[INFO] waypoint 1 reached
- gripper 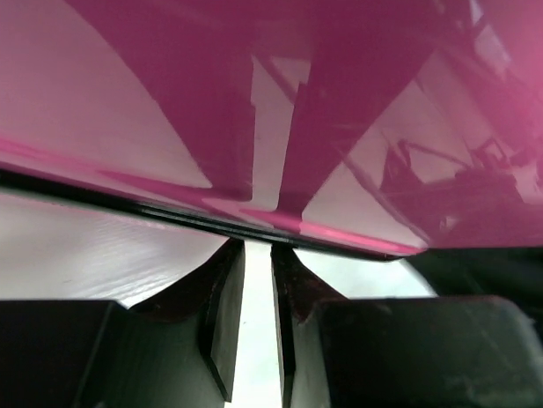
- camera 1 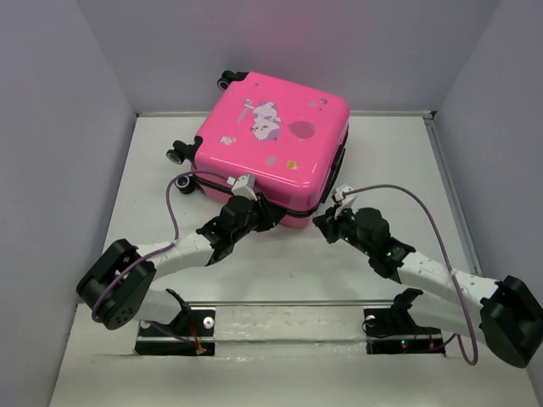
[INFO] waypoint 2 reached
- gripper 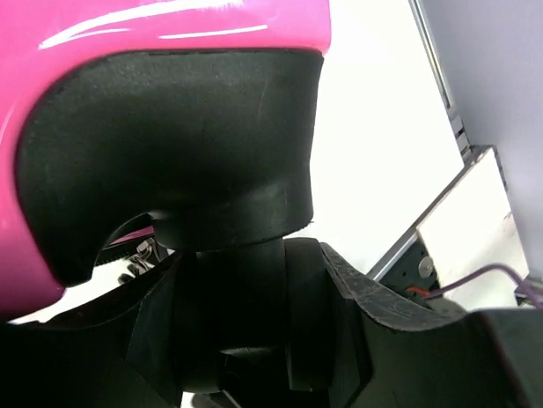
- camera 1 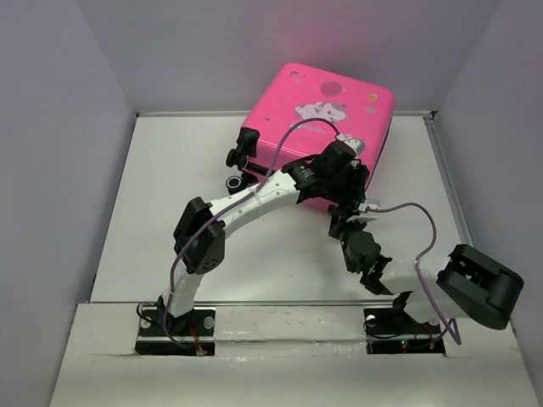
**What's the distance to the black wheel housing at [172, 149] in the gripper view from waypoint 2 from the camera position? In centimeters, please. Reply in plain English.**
I'd say 8.1 centimeters.

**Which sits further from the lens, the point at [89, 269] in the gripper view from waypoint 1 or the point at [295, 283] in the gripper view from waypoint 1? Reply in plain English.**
I think the point at [89, 269] in the gripper view from waypoint 1.

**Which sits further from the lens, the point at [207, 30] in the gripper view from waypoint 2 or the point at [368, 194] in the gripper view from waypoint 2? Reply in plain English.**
My answer is the point at [368, 194] in the gripper view from waypoint 2.

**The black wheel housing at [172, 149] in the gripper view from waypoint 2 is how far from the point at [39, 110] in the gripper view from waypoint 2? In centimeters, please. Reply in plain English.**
Straight line: 2.7 centimeters.

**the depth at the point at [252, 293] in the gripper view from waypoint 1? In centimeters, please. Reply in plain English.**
The depth is 26.4 centimeters.

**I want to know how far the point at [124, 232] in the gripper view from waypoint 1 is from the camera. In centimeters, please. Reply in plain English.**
Roughly 20.1 centimeters from the viewpoint.

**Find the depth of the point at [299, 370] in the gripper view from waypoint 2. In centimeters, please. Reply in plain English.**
Roughly 10.9 centimeters from the viewpoint.

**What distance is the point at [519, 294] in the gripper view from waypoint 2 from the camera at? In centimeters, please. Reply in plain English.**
The depth is 60.7 centimeters.

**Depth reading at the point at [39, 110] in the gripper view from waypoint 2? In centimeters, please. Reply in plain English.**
I'd say 6.7 centimeters.

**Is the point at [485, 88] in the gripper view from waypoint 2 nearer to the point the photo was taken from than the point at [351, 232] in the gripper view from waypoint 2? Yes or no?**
No.

